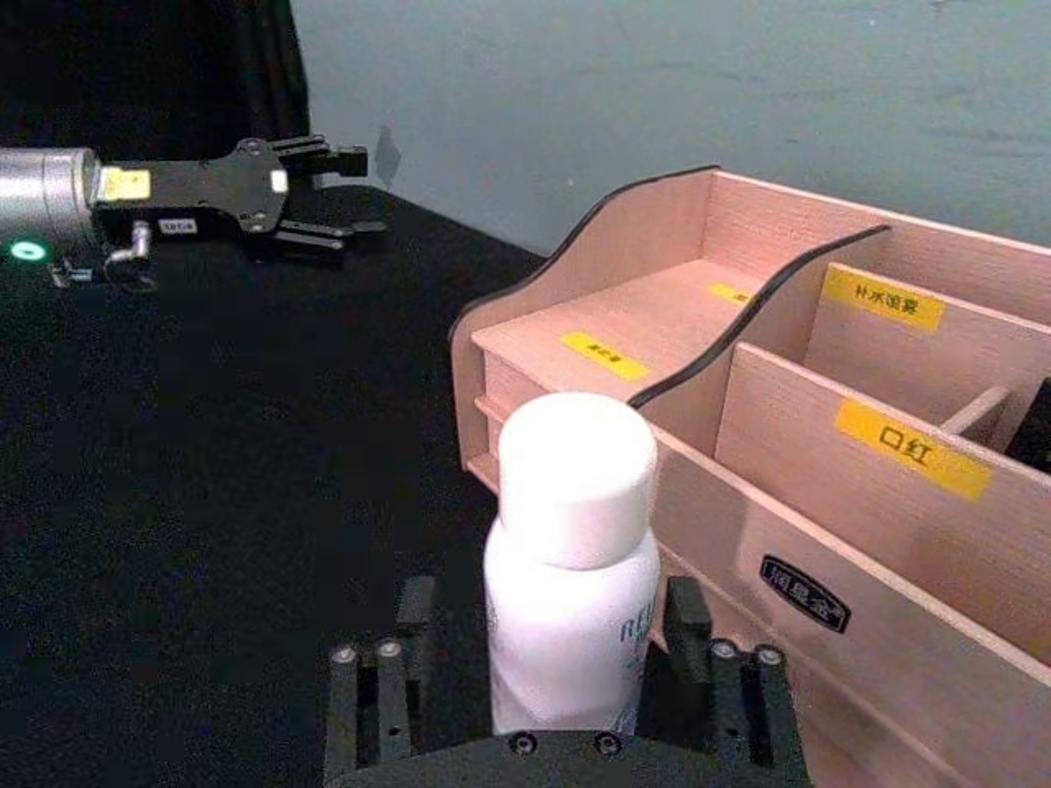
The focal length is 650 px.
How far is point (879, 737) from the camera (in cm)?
19.9
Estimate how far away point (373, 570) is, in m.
0.30
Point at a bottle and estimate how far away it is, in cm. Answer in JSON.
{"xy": [570, 549], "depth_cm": 13.7}
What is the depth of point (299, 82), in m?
0.91
